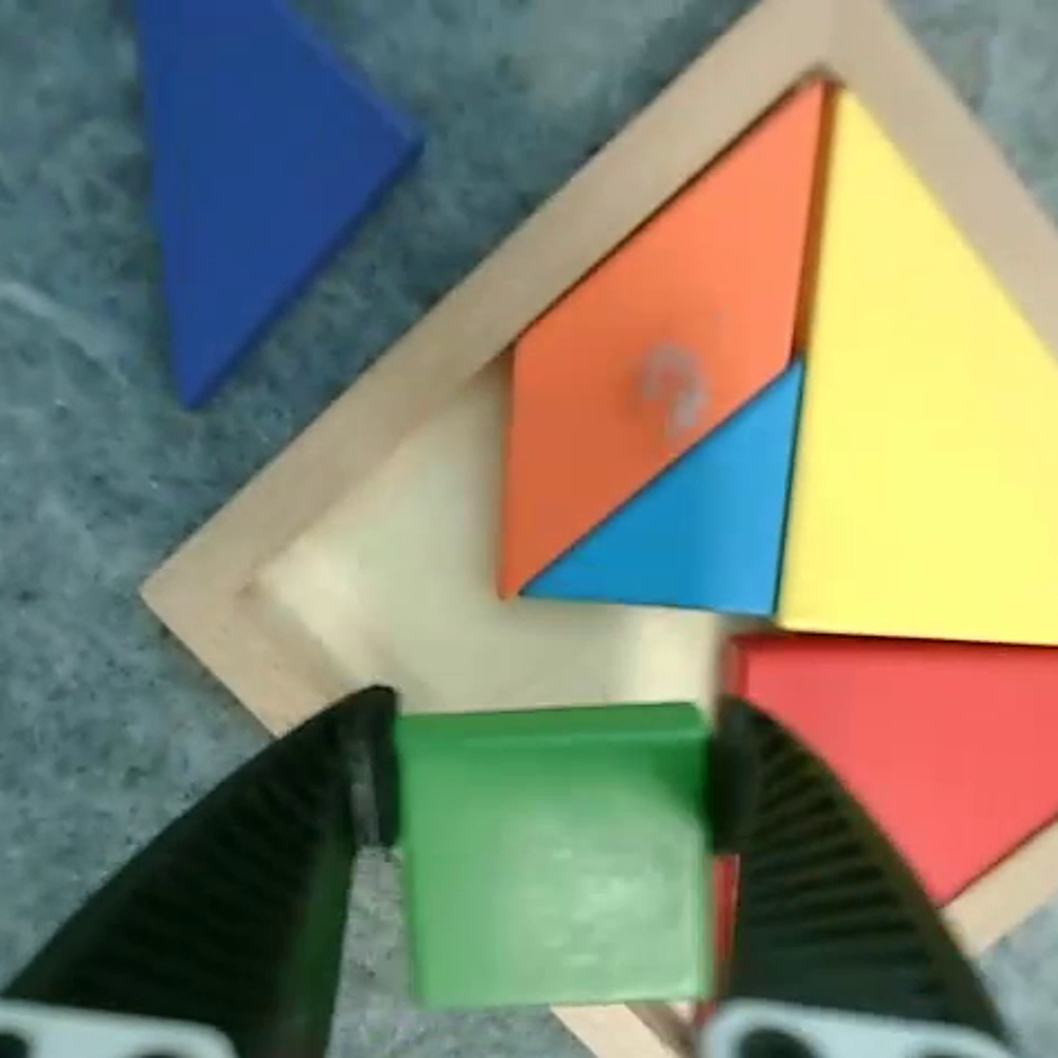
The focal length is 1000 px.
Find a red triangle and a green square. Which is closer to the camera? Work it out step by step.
Red triangle: at (965, 745), depth: about 13.9 cm
Green square: at (556, 827), depth: about 11.2 cm
Depths: 11.2 < 13.9
Closer: green square
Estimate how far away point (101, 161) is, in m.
0.135
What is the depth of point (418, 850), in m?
0.113
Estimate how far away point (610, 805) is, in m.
0.111
